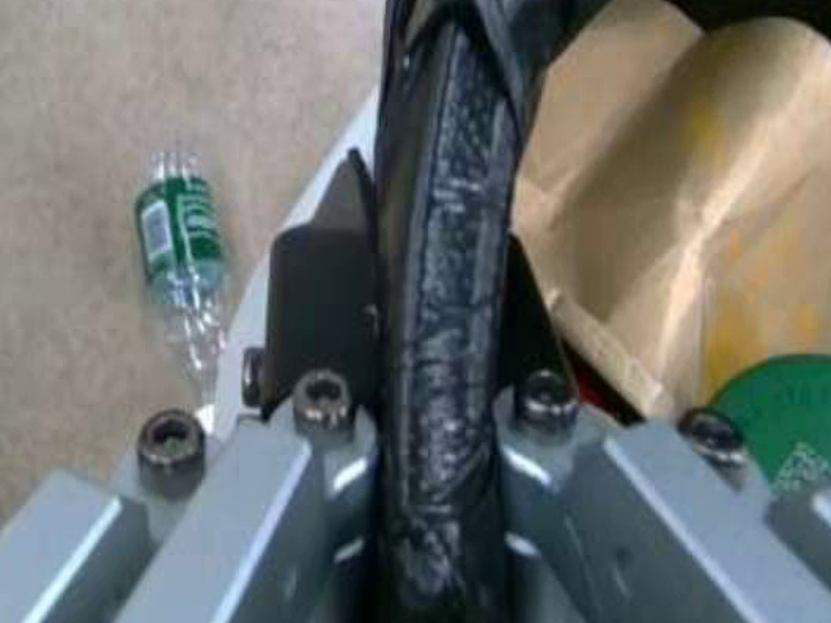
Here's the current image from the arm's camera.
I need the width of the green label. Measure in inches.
2.3 in
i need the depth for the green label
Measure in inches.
22.0 in
